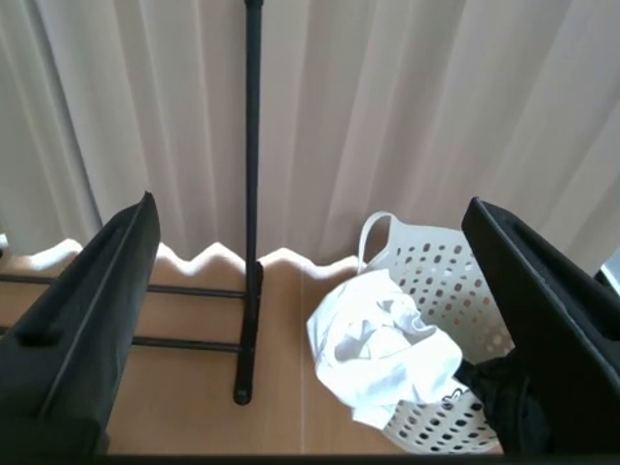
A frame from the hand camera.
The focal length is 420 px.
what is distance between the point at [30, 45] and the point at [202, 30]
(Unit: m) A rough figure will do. 0.33m
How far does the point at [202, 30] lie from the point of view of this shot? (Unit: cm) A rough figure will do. 82cm
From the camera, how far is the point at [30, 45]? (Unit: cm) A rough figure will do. 77cm
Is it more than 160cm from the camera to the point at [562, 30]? no
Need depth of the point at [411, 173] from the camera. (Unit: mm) 1009mm
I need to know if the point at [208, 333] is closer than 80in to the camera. yes
